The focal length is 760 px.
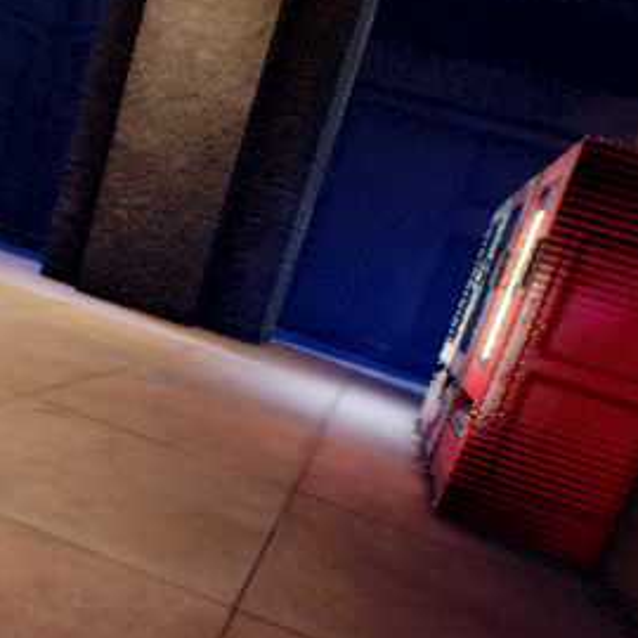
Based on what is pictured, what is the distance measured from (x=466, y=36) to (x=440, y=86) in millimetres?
1514

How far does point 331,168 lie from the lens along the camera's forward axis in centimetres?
2066

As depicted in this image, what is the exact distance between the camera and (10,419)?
3.38m

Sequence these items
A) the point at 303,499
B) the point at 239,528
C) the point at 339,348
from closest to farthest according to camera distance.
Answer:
the point at 239,528
the point at 303,499
the point at 339,348

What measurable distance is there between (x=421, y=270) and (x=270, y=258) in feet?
37.2

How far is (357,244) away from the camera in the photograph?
20392mm

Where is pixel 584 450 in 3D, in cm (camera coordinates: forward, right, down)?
(417, 134, 72)

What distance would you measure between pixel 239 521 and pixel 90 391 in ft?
5.84

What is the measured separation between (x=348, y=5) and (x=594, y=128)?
1192 cm

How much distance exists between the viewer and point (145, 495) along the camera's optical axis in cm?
300

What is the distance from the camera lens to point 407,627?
2.59 metres

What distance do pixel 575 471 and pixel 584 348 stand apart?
64 centimetres

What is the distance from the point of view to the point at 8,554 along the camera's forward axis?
209 cm

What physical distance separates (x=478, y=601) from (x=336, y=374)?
6.03 metres

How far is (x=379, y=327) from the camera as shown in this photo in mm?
20397

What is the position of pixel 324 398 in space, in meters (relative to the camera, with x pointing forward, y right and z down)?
(7.05, 0.02, 0.77)

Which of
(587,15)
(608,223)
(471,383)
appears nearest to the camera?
(608,223)

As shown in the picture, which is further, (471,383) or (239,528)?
(471,383)

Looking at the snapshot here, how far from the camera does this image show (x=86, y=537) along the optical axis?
7.87 ft

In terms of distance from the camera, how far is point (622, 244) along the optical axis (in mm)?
4136

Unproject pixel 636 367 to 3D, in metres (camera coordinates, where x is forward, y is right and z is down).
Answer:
(4.14, 1.55, 0.29)

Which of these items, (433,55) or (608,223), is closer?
(608,223)

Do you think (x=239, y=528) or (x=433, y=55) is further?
(x=433, y=55)
